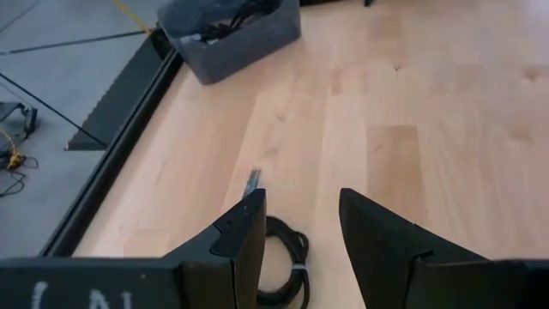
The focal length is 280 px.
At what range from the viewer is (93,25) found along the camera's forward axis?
3111 mm

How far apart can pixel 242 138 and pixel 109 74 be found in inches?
98.47

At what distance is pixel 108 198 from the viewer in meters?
0.334

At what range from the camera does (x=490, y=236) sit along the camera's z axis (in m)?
0.209

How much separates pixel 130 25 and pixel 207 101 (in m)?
3.090

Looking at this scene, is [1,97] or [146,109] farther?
[1,97]

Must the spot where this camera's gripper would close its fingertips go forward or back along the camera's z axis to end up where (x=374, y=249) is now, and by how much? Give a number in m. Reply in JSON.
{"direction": "back", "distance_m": 0.034}

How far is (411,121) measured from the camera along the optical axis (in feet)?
0.944

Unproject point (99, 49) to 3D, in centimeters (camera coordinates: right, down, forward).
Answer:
(-173.4, -104.8, 268.1)

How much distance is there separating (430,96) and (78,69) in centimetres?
310.8

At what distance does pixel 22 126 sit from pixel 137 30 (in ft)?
4.278

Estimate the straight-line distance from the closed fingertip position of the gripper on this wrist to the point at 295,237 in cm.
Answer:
13.8

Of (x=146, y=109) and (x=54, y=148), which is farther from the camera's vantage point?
(x=54, y=148)

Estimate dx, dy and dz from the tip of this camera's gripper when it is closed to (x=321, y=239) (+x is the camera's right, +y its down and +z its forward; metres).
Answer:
(0.028, 0.052, 0.132)

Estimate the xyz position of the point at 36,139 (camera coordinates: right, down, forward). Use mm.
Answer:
(-1779, -129, 2032)

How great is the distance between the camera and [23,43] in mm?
3335

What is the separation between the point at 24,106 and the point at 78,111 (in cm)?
55.7

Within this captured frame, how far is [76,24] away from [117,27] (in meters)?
0.844

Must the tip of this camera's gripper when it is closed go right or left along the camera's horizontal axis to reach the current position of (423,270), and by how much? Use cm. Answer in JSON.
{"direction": "right", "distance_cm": 1.9}

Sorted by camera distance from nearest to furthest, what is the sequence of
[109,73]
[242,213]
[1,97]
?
[242,213], [109,73], [1,97]

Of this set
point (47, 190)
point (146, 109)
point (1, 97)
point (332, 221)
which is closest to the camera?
point (332, 221)

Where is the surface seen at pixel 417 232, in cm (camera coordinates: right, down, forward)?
(3.6, 1.9, 7.0)

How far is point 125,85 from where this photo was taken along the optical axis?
7.005ft

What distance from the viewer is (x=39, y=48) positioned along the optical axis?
3125 millimetres

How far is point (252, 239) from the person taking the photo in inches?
3.01

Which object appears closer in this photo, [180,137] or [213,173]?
[213,173]

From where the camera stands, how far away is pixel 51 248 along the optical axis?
0.950 feet
